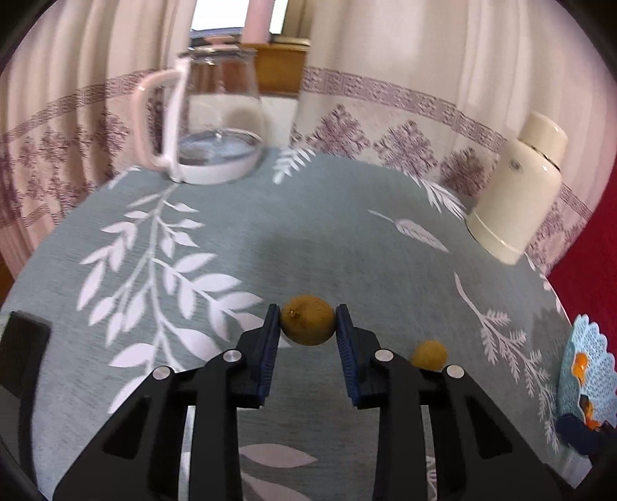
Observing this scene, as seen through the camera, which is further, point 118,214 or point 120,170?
point 120,170

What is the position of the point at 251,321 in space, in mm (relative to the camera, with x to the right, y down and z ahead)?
(-39, 49, 159)

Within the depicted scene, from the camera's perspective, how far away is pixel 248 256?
0.204 metres

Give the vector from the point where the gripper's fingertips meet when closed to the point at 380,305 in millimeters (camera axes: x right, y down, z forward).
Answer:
(62, 10, 58)

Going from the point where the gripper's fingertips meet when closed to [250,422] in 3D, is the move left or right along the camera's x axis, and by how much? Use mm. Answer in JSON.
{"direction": "left", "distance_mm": 32}

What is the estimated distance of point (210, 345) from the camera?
140 millimetres

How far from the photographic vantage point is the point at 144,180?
27.2cm

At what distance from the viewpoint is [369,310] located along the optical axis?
0.184 metres

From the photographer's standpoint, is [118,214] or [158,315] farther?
[118,214]

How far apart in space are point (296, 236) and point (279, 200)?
69 millimetres

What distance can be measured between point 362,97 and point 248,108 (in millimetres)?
248

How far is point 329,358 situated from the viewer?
149 mm

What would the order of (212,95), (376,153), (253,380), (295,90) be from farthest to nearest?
1. (376,153)
2. (295,90)
3. (212,95)
4. (253,380)

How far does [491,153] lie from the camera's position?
1.335 feet

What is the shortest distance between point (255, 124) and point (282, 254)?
22.3cm

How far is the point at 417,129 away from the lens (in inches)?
16.16

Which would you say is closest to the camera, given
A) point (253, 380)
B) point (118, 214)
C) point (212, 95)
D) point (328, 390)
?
point (253, 380)

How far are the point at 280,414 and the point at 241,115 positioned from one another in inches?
13.37

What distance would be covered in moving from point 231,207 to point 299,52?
1.237 ft

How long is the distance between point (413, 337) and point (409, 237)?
137 mm

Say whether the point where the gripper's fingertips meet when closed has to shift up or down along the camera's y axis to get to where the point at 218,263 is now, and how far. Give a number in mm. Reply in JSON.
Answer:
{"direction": "up", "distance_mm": 26}

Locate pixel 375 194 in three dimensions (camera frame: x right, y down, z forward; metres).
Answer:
(0.101, -0.086, 0.333)

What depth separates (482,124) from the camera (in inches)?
14.98

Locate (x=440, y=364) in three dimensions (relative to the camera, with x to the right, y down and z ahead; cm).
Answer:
(9.7, 8.1, 13.7)

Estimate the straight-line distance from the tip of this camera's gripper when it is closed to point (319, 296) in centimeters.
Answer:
5.7

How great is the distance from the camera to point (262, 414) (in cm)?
11.4

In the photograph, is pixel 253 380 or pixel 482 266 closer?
pixel 253 380
